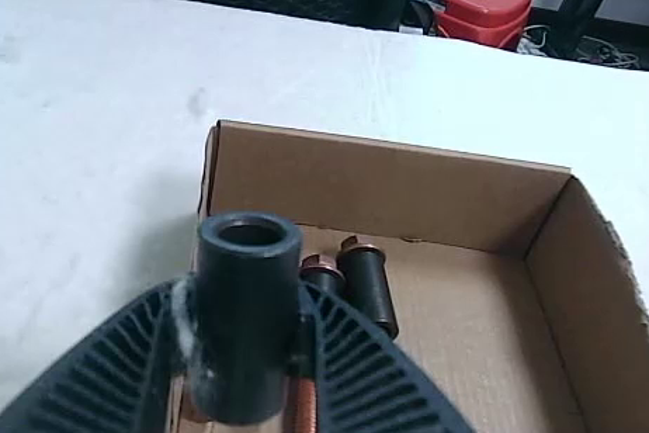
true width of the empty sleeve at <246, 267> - 1.9 cm
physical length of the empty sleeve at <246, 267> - 4.1 cm
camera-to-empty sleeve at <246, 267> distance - 11.3 cm
